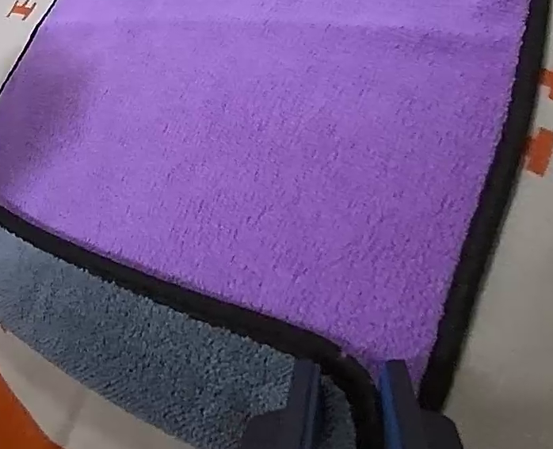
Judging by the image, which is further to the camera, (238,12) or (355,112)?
(238,12)

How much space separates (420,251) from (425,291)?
0.012 meters

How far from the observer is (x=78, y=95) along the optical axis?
22.6 cm

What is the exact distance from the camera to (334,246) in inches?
5.71

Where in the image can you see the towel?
[266,85]

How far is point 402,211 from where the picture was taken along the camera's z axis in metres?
0.140

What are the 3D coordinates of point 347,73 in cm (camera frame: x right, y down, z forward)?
(2.4, -5.4, 16.5)

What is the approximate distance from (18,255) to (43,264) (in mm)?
21

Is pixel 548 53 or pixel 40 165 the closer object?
pixel 548 53

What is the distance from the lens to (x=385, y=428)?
10.1cm

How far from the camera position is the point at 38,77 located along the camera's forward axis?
0.253 metres

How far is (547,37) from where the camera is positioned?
0.472ft

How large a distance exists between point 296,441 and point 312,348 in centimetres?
4.2

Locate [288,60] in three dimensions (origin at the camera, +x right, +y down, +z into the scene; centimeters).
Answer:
(0.3, -6.2, 17.8)

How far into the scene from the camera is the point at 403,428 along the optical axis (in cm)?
8.6

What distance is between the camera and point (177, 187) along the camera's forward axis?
177 mm

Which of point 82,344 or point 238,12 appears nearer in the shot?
point 82,344

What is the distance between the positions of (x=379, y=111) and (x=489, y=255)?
0.060m
